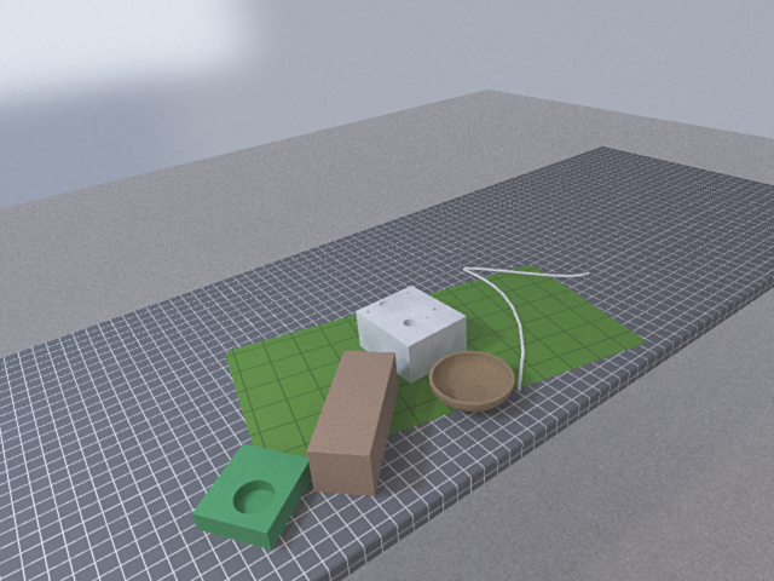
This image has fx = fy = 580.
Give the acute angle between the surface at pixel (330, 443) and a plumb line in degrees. 90
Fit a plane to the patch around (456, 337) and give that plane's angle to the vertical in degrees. 0
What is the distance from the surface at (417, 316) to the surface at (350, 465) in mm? 287
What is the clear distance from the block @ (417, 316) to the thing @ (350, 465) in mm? 22
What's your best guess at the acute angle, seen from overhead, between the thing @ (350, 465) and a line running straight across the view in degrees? 81
